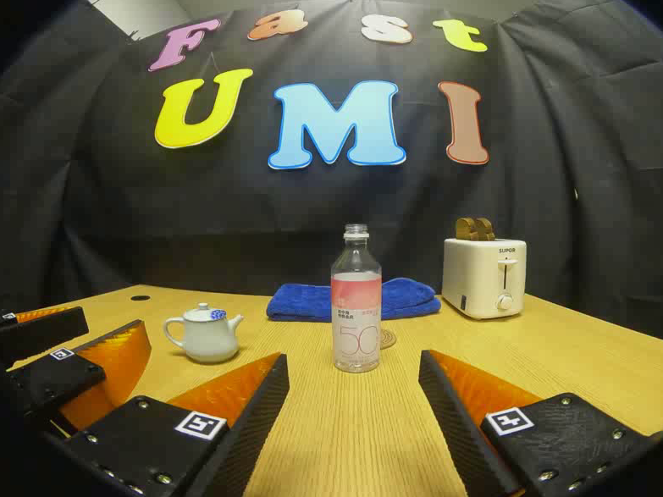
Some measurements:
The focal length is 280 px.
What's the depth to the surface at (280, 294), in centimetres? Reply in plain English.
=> The z-distance from the camera to the surface at (280, 294) is 57.6 centimetres.
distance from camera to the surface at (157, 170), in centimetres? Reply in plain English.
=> The surface at (157, 170) is at a depth of 69.0 centimetres.
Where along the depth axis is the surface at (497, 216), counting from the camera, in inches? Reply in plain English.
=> Relative to the camera, the surface at (497, 216) sits at a depth of 26.0 inches.
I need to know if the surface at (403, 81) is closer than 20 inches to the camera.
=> no
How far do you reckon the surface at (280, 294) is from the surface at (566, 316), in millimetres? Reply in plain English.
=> The surface at (280, 294) and the surface at (566, 316) sit about 613 millimetres from each other.
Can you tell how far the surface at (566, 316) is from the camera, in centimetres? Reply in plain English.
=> Seen from the camera, the surface at (566, 316) lies at a depth of 36.8 centimetres.
